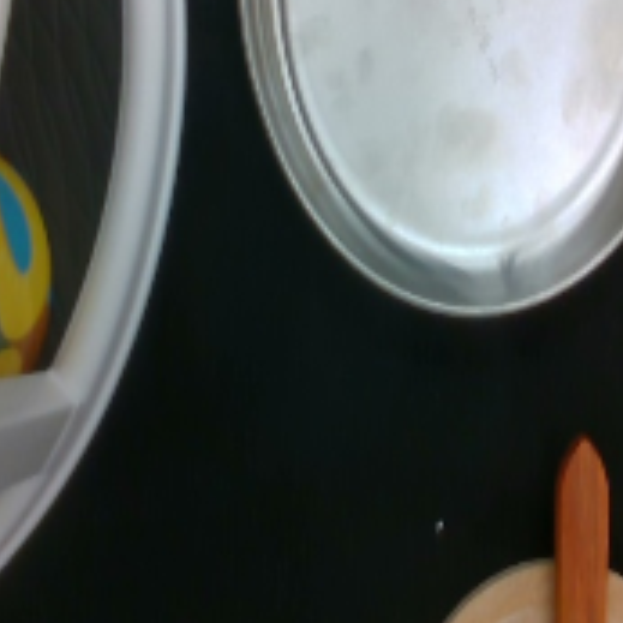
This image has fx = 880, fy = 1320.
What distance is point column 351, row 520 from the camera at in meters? 0.320 m
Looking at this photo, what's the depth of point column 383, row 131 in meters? 0.320 m
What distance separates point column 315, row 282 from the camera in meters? 0.321 m
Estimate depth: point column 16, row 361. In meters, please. 0.279 m
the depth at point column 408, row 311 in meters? 0.320 m
